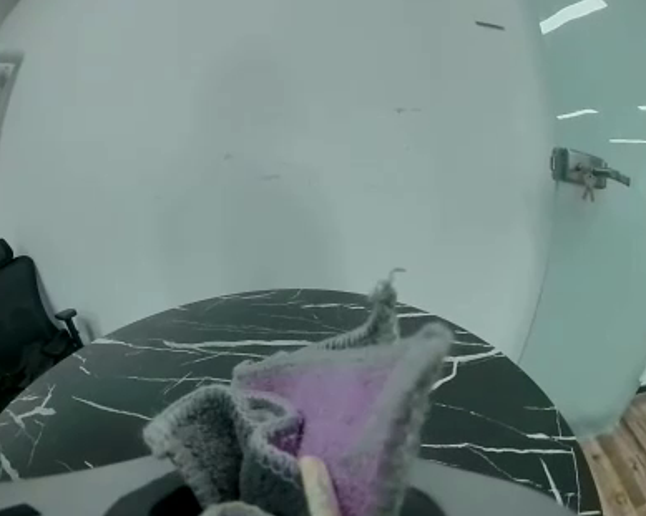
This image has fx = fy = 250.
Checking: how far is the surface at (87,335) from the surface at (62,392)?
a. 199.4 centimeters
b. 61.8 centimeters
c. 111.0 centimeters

c. 111.0 centimeters

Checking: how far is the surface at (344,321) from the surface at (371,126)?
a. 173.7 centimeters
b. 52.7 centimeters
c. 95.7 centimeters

b. 52.7 centimeters

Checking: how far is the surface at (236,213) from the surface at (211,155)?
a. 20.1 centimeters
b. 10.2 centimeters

a. 20.1 centimeters

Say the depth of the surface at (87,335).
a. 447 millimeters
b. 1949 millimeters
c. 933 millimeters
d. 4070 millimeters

c. 933 millimeters

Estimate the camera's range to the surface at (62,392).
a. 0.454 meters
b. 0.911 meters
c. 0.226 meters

c. 0.226 meters

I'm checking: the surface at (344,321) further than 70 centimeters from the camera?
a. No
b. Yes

a. No

